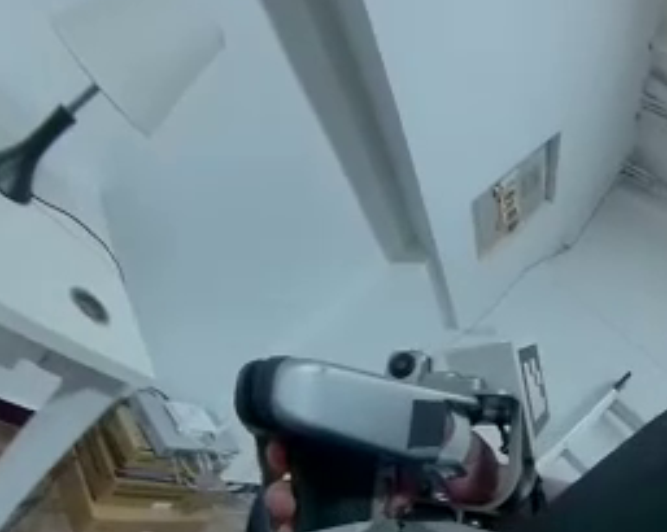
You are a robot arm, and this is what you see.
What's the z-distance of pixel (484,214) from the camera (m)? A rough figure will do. 1.58 meters
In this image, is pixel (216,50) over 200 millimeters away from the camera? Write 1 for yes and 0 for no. 1
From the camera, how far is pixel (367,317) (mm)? 1670 millimeters
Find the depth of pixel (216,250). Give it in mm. 1136 millimeters
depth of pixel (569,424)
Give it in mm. 1579 millimeters
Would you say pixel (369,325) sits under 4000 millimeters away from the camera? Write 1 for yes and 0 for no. 1
